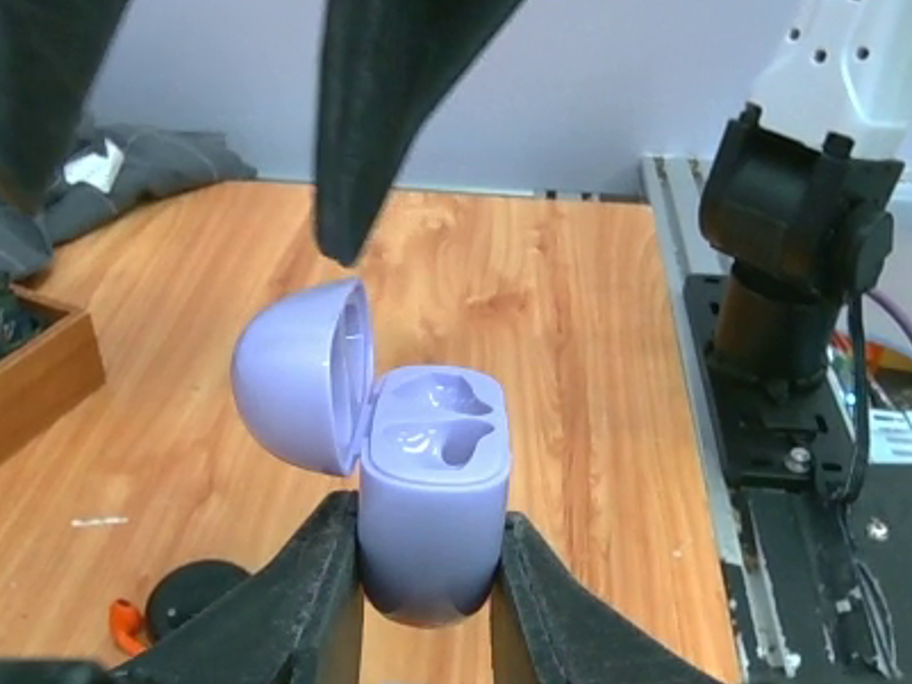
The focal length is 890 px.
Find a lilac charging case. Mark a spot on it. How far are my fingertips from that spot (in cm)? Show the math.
Where the fingertips would meet: pixel (428, 520), depth ≈ 14.9 cm
Lilac charging case: pixel (426, 430), depth ≈ 12.0 cm
Ahead = object depth − fingertip depth = 12.0 − 14.9 = -2.9 cm
Right of the fingertips ≈ 0.0 cm
Down from the fingertips ≈ -1.6 cm
Straight-line distance = √(ahead² + right² + down²) = √((-2.9)² + 0.0² + (-1.6)²) = 3.3 cm
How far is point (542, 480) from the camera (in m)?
0.453
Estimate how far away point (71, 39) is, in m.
0.143
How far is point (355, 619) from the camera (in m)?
0.124
